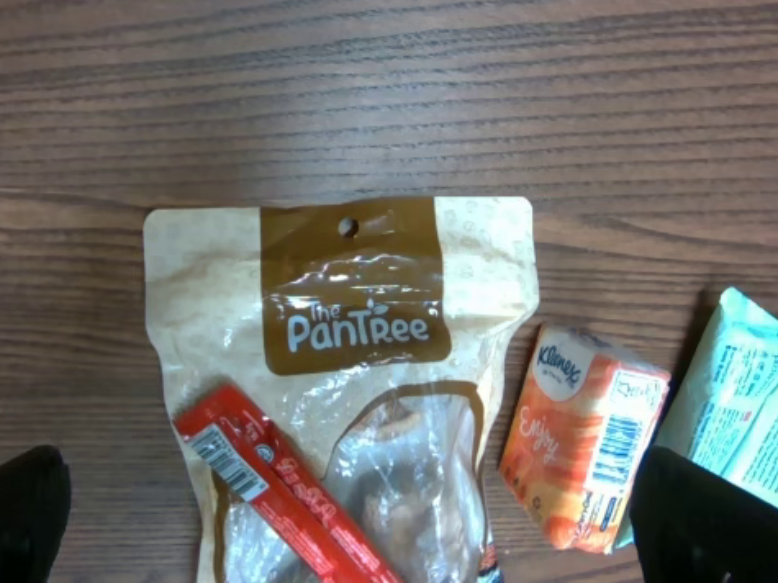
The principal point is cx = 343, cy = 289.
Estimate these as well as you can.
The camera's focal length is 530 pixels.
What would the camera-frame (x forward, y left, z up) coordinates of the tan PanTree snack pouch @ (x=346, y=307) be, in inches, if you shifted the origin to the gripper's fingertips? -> (4.2, -0.1, 1.1)
